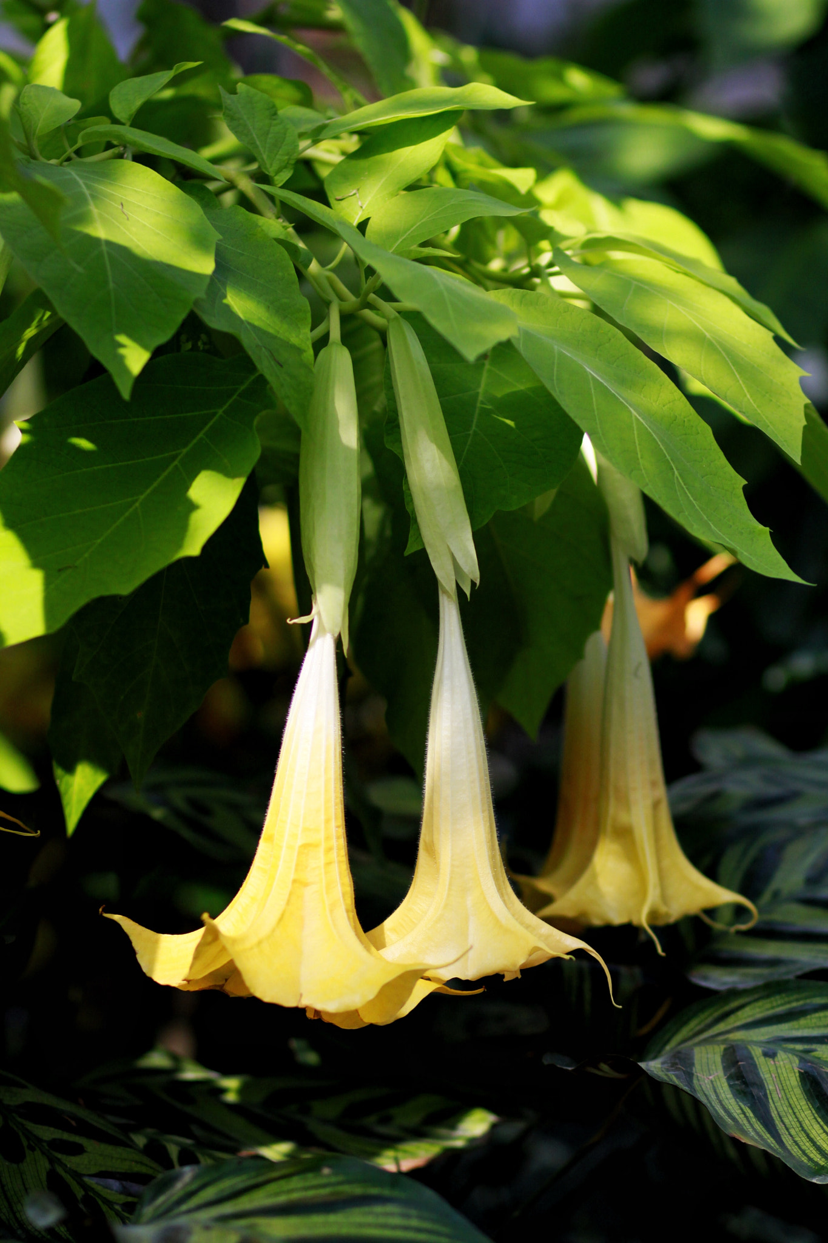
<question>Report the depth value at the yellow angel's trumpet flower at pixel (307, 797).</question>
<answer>53.3 centimeters</answer>
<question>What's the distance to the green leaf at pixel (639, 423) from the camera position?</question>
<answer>50.4 centimeters</answer>
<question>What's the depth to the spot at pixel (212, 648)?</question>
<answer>58.9 centimeters</answer>
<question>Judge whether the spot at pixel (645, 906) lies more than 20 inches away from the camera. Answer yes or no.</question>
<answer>Yes</answer>
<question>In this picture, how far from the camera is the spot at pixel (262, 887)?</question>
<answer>52.9 centimeters</answer>
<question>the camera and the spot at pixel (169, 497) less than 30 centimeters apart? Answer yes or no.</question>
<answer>No</answer>
